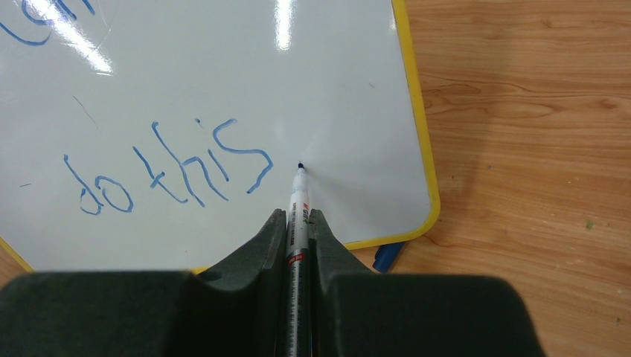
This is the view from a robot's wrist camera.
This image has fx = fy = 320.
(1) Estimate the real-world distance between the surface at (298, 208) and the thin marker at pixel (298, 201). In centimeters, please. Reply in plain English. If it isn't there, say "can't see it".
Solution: The distance is about 0.8 centimetres.
